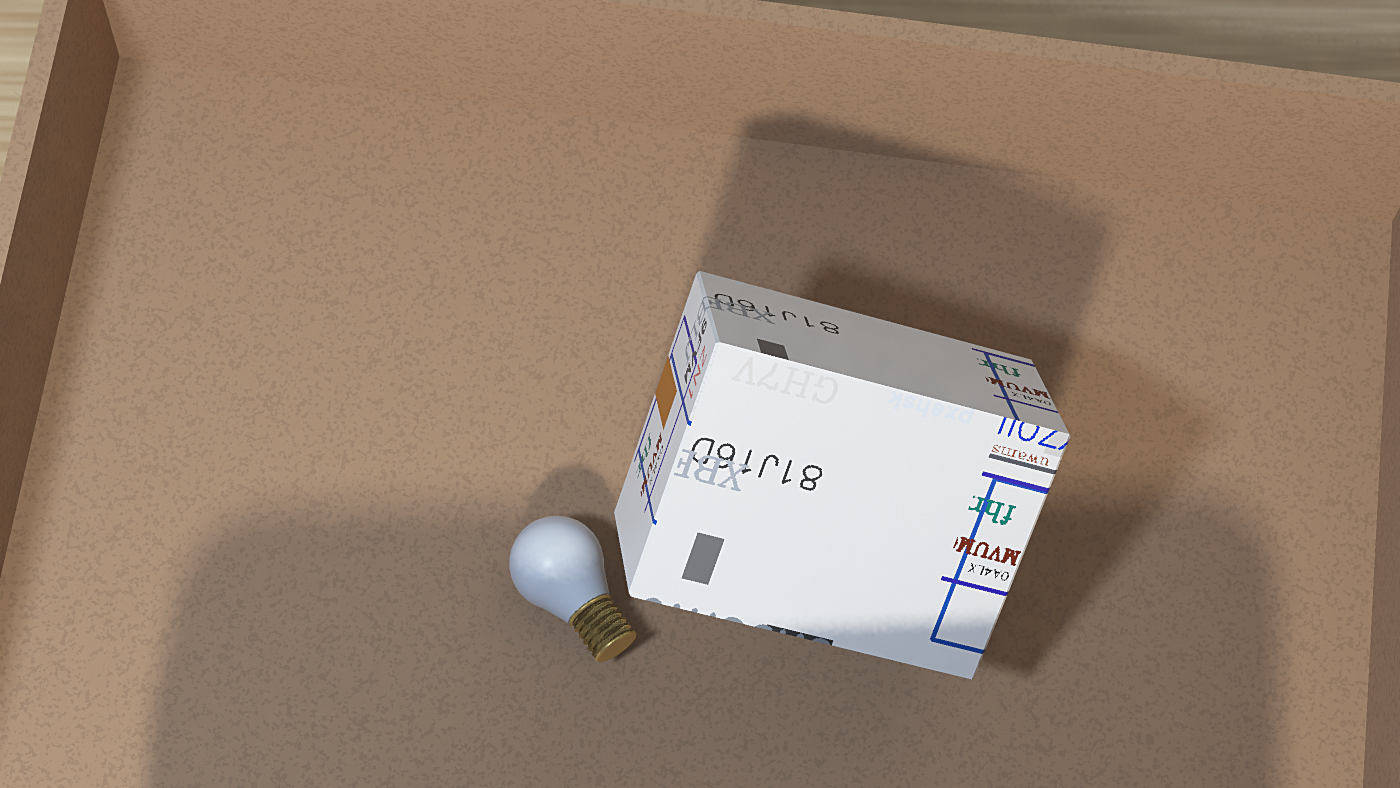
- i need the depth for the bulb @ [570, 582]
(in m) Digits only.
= 0.876
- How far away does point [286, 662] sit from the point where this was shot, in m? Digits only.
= 0.889
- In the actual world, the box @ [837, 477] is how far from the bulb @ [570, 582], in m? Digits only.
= 0.092
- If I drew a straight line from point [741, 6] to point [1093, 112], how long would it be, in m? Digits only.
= 0.108
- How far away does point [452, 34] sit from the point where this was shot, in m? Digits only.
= 0.920
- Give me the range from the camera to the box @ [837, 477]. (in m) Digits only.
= 0.828
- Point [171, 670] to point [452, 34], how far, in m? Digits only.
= 0.200
